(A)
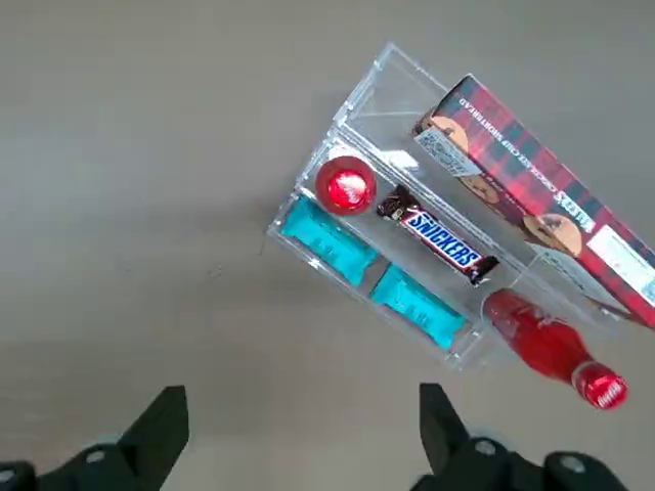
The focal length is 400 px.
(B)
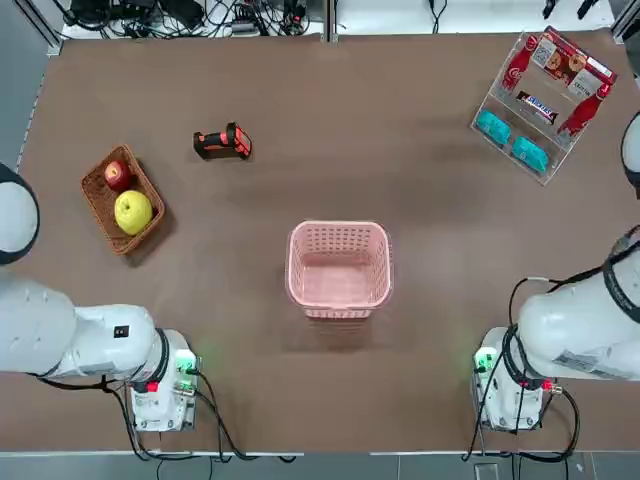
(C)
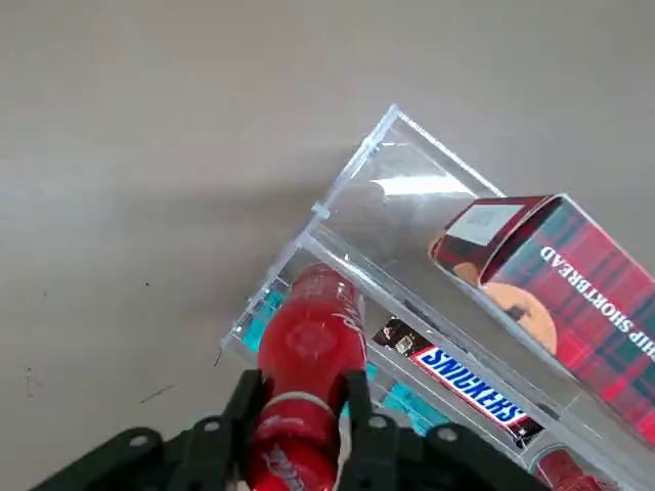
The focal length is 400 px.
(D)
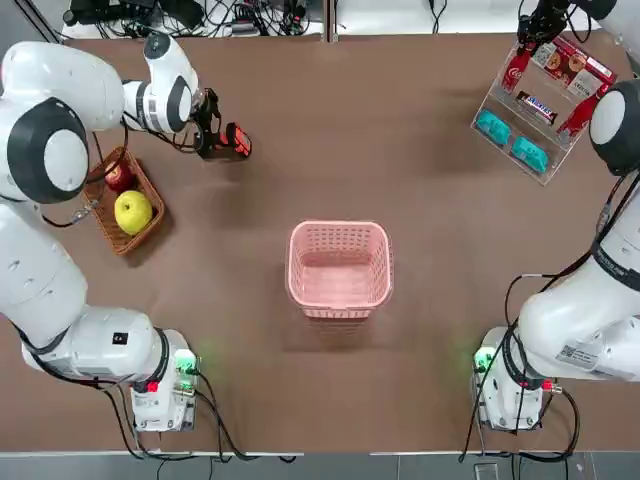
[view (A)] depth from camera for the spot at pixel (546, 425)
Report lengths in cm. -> 56.5
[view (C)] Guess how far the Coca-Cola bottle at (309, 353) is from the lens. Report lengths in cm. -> 14.9
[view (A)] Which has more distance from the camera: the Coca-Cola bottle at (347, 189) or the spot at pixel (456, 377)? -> spot at pixel (456, 377)
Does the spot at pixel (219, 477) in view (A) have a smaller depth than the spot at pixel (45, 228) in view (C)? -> no
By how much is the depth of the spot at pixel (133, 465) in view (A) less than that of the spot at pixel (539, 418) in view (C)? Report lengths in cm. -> 12.3
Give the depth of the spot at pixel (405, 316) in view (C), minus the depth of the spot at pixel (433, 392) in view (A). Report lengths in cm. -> 8.7
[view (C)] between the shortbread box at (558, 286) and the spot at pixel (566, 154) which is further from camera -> spot at pixel (566, 154)
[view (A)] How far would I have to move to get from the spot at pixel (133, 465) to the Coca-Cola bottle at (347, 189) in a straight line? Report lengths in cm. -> 19.2
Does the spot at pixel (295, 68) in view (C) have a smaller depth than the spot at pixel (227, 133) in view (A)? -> yes
